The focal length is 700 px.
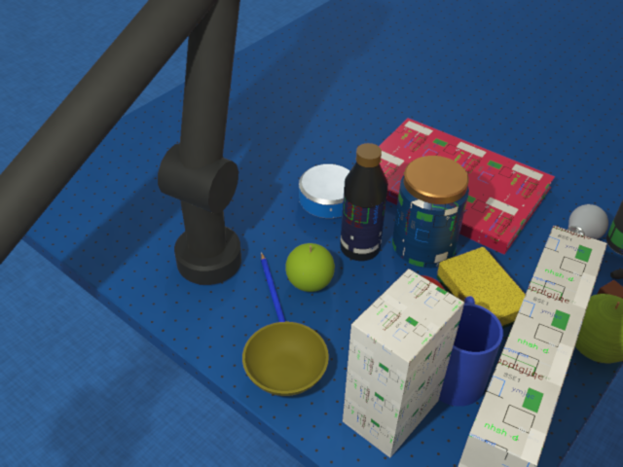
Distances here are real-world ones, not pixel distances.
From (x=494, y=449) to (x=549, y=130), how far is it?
0.717 metres

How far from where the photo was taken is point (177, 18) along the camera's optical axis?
0.670 m

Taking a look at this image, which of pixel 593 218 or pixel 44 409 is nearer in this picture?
pixel 593 218

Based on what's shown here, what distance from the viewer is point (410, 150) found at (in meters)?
1.069

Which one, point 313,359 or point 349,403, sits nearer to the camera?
point 349,403

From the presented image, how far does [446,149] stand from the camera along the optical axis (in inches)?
42.20

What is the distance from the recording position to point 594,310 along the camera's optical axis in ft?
2.602

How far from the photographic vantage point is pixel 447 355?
0.714 m

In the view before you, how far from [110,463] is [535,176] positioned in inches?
47.00

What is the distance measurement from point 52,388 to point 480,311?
137.4 centimetres

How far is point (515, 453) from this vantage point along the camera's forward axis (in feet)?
1.817

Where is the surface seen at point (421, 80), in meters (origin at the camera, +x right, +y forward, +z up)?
(0.194, 1.244, 0.271)

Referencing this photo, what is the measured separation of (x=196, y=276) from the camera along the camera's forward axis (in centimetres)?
88.7

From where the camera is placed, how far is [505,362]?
61.5 cm

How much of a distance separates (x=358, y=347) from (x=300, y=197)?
379mm

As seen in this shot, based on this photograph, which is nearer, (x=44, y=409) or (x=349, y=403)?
(x=349, y=403)

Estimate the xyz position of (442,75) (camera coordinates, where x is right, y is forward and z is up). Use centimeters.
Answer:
(23.4, 125.6, 28.3)
